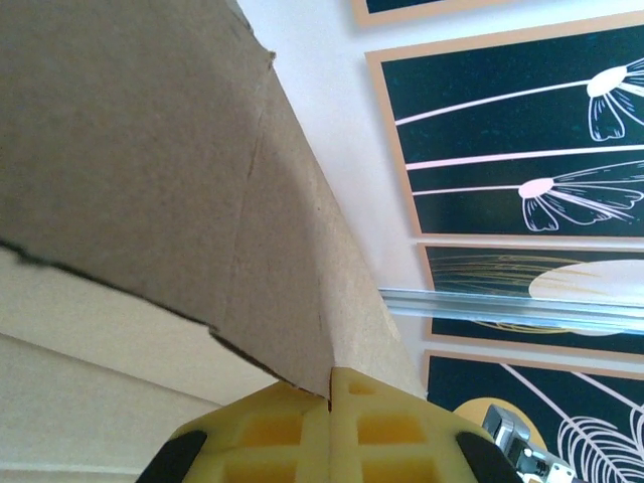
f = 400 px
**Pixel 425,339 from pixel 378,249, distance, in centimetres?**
Looks like 26.0 cm.

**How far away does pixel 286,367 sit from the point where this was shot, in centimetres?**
Maybe 7.5 cm.

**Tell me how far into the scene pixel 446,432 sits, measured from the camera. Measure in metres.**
Estimated at 0.064 m.

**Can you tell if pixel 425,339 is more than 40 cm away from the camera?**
Yep

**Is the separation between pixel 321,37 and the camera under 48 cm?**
Yep

